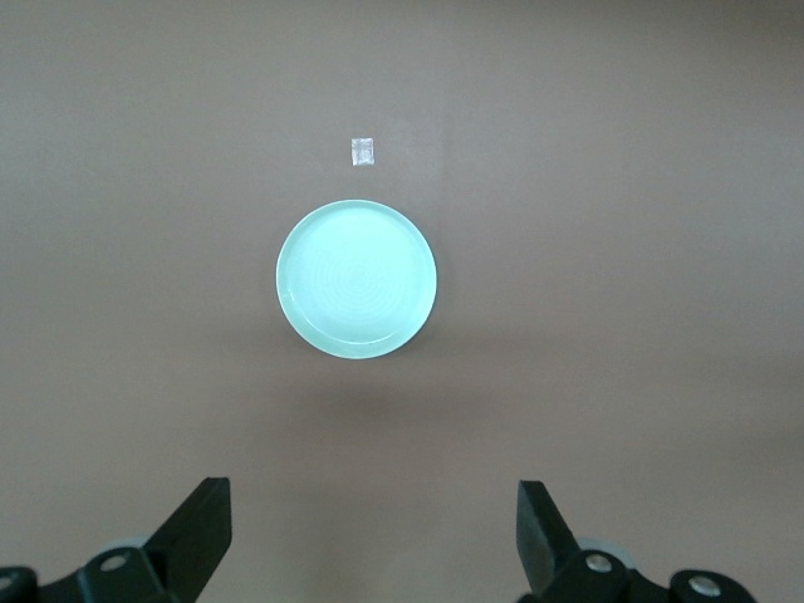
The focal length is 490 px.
Are my fingertips within 70 cm of the plate at (x=356, y=264)?
Options: Yes | No

Yes

